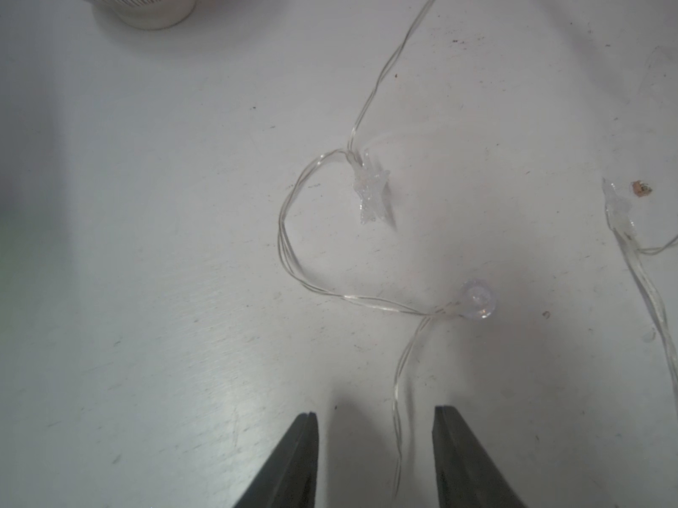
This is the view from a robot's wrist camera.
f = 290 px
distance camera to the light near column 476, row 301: 12.3 cm.
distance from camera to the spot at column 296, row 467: 7.5 cm.
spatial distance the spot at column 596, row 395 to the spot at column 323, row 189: 14.5 cm.
